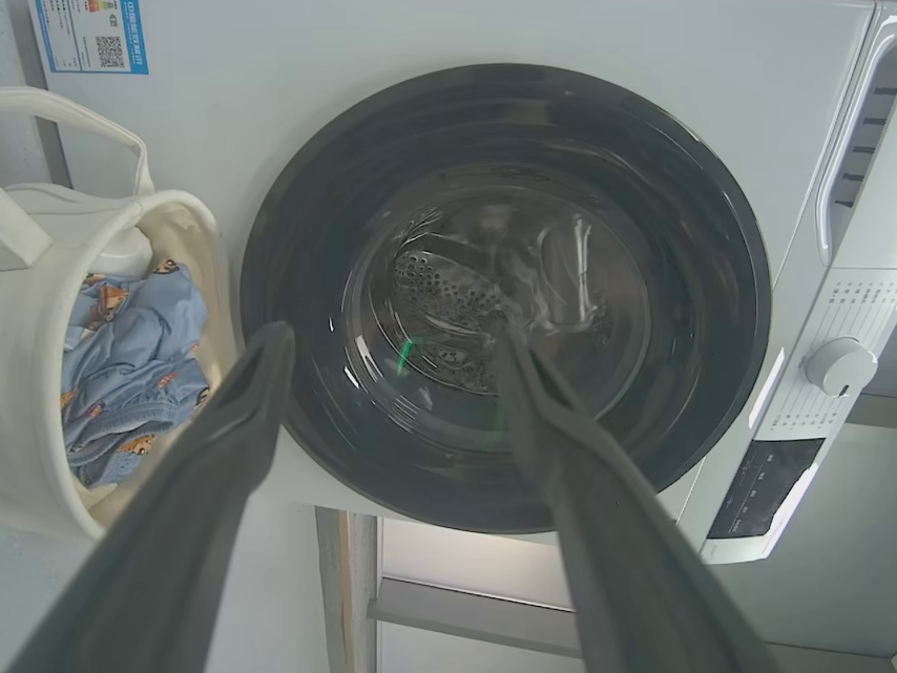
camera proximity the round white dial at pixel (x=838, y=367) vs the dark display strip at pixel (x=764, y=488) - The round white dial
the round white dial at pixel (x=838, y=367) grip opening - 5 centimeters
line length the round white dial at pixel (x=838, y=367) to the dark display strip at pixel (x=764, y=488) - 18 centimeters
